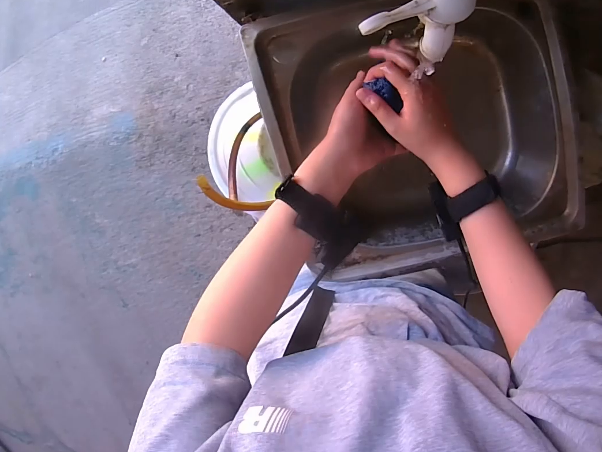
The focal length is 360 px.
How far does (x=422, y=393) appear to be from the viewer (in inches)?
8.77

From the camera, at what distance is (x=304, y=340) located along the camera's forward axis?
0.402 meters

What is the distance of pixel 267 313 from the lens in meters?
0.328

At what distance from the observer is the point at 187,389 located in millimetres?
240

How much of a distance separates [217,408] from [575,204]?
21.61 inches

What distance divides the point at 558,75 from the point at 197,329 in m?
0.557

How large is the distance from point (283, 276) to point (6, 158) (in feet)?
7.053

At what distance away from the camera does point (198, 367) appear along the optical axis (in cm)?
26.3

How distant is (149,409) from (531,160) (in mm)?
611

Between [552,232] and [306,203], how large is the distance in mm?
400

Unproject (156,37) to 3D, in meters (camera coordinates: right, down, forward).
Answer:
(-0.646, -0.821, 1.319)

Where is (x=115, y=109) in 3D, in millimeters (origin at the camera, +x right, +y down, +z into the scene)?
(-825, -503, 1363)

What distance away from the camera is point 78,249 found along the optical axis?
154.4 cm

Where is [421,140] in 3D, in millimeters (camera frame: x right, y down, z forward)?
(116, -83, 324)

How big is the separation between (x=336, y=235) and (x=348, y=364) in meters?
0.140

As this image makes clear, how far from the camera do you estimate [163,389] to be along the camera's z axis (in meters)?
0.245

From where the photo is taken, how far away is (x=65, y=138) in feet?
4.739

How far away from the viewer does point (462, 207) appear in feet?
1.064
